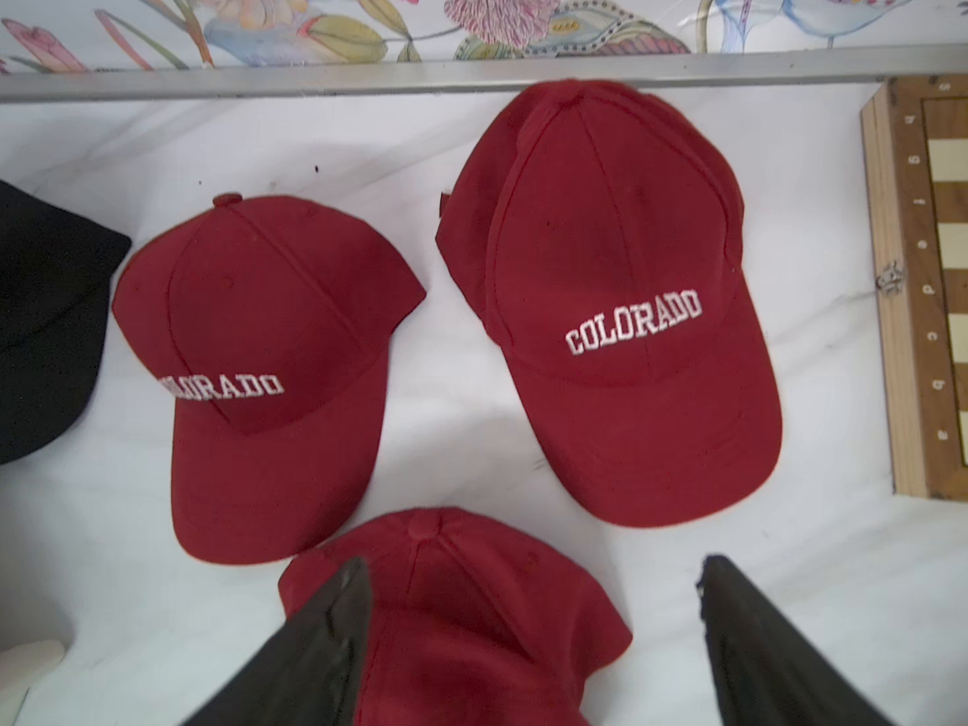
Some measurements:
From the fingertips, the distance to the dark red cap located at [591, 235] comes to 0.163m.
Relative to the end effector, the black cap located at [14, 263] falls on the left.
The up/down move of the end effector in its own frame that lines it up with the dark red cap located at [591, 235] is 0.029m up.
